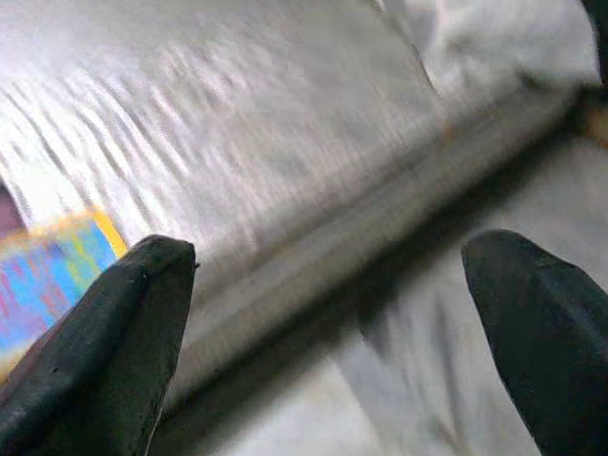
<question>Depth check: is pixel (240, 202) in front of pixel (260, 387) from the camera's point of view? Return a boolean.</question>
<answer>True</answer>
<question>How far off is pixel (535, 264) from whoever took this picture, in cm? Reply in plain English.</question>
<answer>Around 7.7 cm.</answer>
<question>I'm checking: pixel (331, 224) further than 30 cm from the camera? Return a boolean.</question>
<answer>True</answer>
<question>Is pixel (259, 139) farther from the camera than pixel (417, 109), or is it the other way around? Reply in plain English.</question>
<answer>Pixel (417, 109).</answer>
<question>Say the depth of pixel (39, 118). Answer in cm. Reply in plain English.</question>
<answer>I'd estimate 55.5 cm.</answer>
